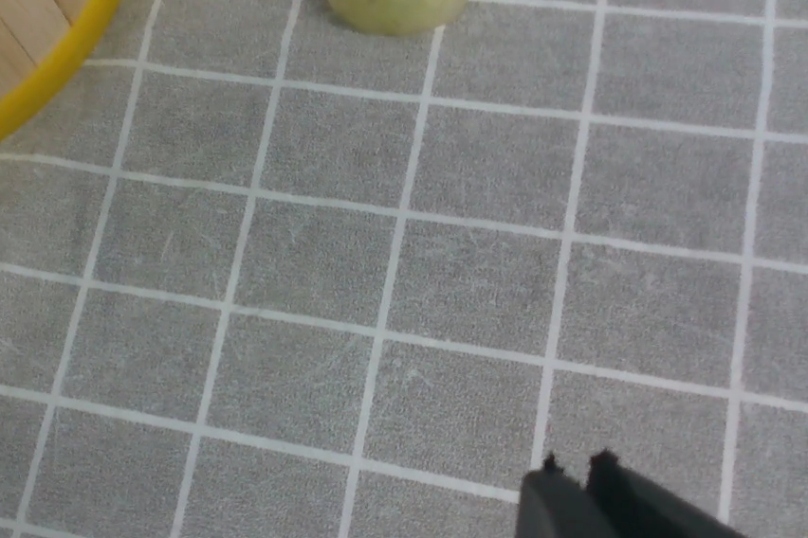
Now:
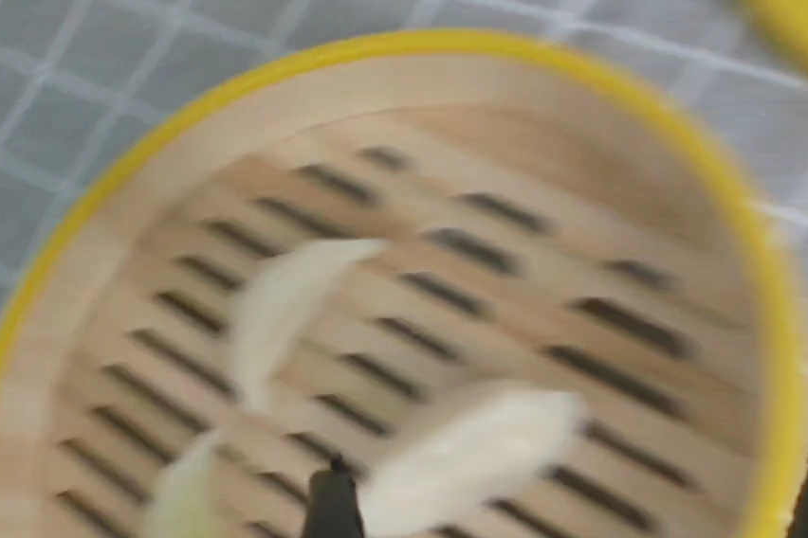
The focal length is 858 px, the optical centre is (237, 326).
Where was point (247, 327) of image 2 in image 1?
out of view
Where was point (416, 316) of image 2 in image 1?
out of view
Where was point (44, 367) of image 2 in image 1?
out of view
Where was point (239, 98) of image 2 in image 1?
out of view
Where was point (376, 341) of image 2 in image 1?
out of view
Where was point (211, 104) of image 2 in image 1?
out of view
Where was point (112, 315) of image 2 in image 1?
out of view
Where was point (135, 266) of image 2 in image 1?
out of view
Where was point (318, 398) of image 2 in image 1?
out of view
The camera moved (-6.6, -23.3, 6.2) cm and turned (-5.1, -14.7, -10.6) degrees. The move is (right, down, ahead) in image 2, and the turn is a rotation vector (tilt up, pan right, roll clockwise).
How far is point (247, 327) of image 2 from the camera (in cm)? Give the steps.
Same point in image 1: out of view, so can't triangulate
Depth by eye: about 27.0 cm
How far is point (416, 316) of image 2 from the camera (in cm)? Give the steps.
Same point in image 1: out of view, so can't triangulate
Depth by eye: about 25.8 cm
